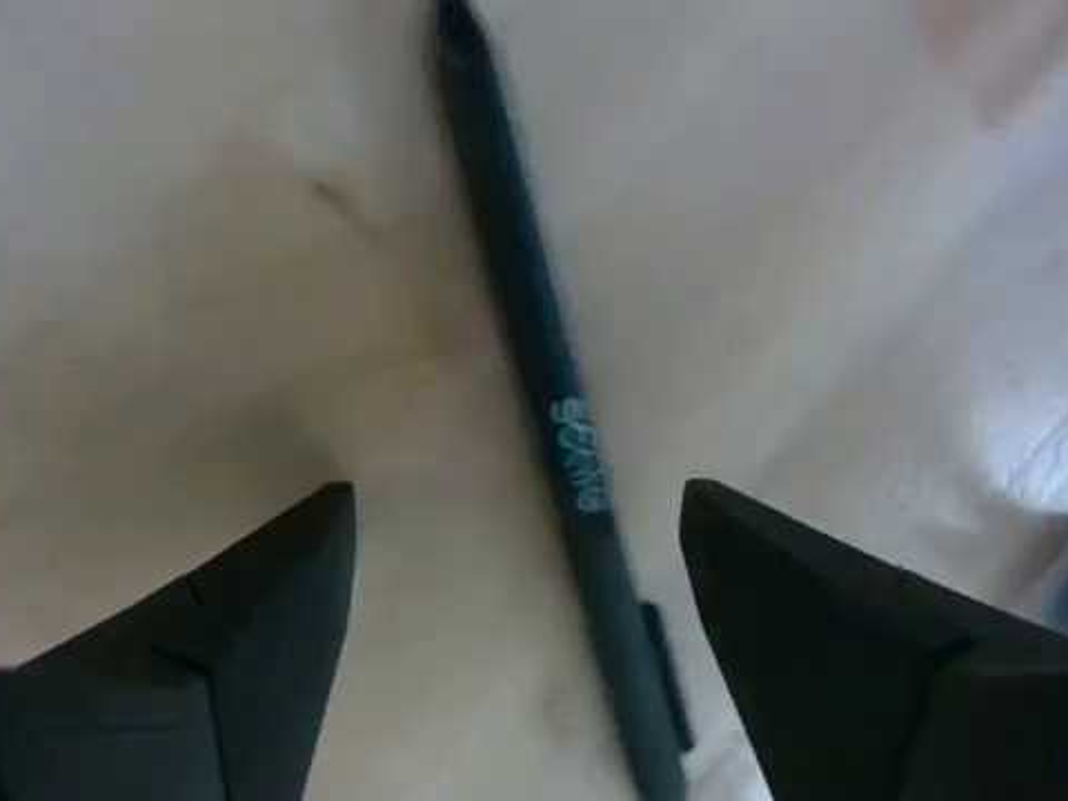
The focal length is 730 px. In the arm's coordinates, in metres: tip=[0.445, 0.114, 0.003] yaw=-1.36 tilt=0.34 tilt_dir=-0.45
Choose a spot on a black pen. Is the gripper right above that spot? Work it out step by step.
Black pen: pixel (552, 401)
Going straight down, the gripper lands at: (510, 502)
Error right in the picture ≈ 0.005 m
Error up in the picture ≈ 0.018 m
Picture right, in the arm's axes = (cos(yaw), sin(yaw)) = (cos(-1.36), sin(-1.36)) = (0.209, -0.978)
Picture up, in the arm's axes = (-sin(yaw), cos(yaw)) = (0.978, 0.209)
Move = error right · picture right + error up · picture up = 0.005 · (0.209, -0.978) + 0.018 · (0.978, 0.209) = (0.019, -0.001) m
Goal = tip + move = (0.445, 0.114) + (0.019, -0.001) = (0.464, 0.113) m
Distance to move = √(0.019² + (-0.001)²) = 0.019 m
Lined up (within 0.02 m)? 0.019 < 0.02, so yes
